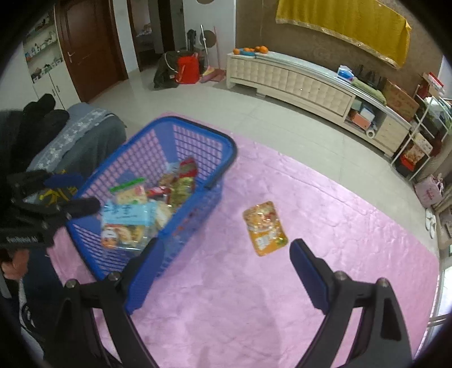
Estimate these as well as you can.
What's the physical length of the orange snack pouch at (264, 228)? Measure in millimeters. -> 88 millimeters
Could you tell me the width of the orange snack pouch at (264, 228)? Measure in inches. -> 2.4 inches
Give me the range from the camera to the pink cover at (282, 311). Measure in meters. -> 0.216 meters
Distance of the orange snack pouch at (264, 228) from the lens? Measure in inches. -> 11.3 inches
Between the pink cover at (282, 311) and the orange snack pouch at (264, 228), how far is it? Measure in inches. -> 5.8 inches
